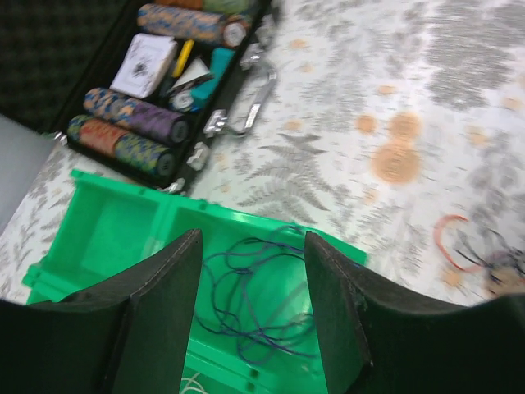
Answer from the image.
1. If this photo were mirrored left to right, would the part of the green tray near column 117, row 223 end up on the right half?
yes
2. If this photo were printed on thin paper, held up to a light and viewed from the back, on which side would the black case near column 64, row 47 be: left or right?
right
